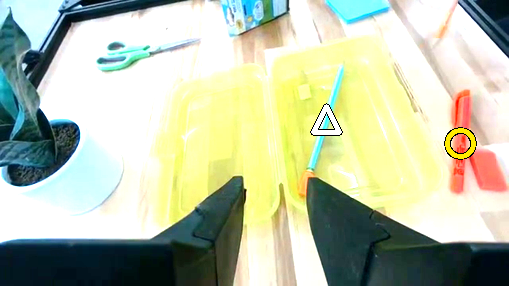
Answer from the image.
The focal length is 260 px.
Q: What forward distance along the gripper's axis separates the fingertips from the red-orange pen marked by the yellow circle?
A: around 16.4 centimeters
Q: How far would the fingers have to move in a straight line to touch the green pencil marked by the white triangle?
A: around 22.4 centimeters
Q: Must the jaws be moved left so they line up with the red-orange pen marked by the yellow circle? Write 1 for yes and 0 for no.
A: 0
